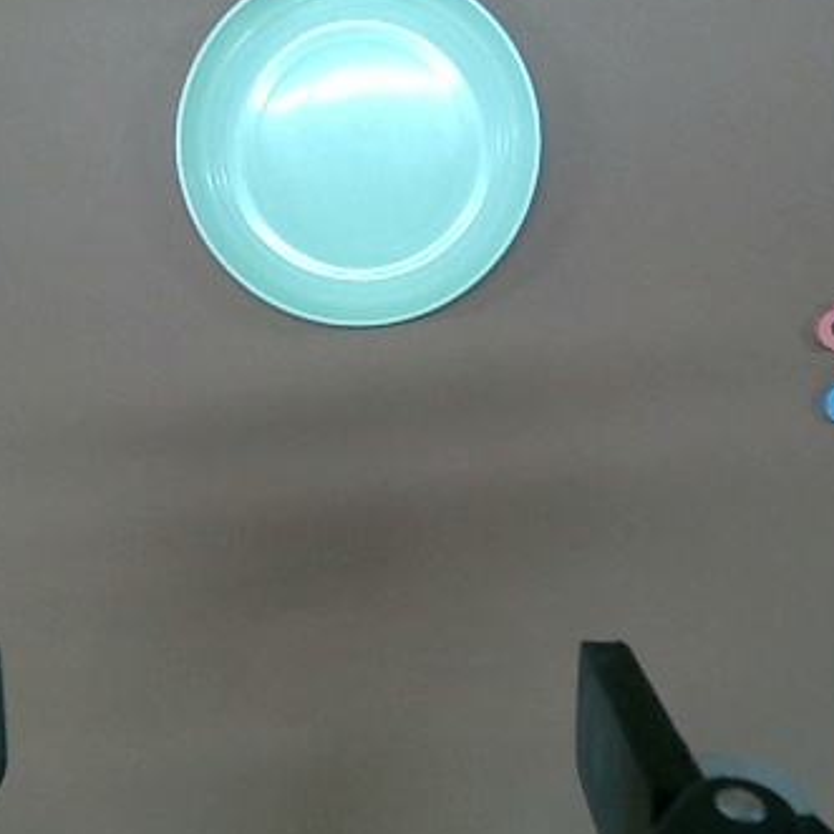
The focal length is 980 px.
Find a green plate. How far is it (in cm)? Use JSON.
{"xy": [356, 139], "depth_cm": 54.6}
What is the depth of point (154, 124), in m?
0.553
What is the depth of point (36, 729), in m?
0.601
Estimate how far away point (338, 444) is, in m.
0.573
